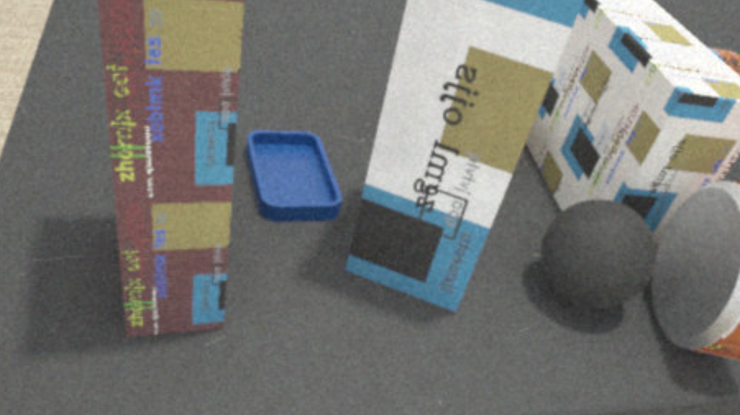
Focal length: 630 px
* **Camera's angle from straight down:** 53 deg
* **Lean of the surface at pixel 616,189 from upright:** 0 deg
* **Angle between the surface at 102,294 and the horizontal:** 0 deg
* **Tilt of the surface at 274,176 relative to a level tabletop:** 0 deg
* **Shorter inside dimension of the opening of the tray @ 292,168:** 4 cm
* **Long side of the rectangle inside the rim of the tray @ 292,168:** 7 cm
